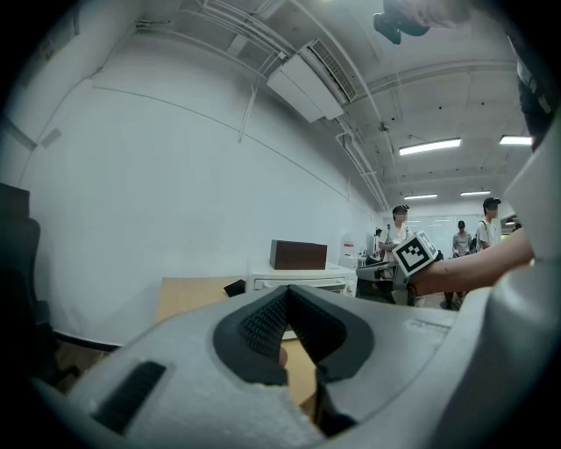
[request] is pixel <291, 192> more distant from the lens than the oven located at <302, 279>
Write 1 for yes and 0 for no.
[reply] 1
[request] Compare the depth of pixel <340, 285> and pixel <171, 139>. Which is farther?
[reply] Pixel <171, 139> is further.
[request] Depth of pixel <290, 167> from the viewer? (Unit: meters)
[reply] Its depth is about 1.655 m.
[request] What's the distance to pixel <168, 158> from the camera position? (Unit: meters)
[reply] Depth: 0.779 m.
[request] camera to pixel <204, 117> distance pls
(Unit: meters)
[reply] It's 0.939 m away.
